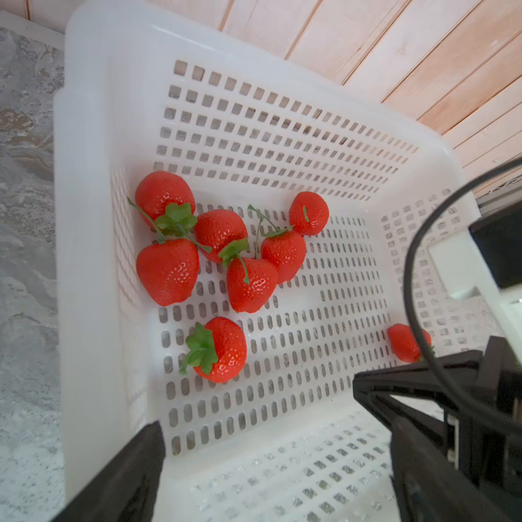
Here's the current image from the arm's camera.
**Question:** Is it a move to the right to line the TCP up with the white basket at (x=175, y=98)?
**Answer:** no

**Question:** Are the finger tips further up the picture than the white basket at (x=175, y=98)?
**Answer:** no

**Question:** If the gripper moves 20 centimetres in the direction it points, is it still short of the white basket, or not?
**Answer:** no

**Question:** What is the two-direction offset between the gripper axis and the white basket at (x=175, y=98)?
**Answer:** left 5.9 centimetres, up 9.3 centimetres

